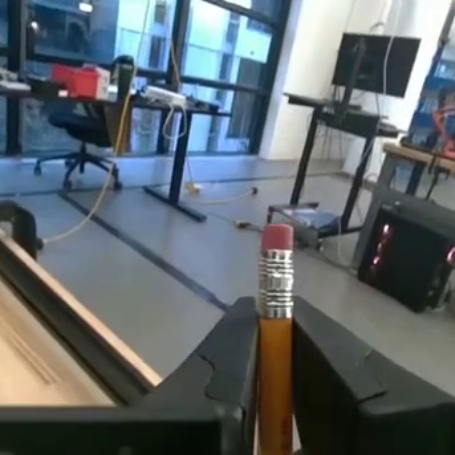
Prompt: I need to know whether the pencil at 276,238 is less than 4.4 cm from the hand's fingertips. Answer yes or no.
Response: yes

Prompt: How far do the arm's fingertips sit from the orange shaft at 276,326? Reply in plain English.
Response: Straight-line range from the fingertips to the orange shaft at 276,326: 1.8 cm.

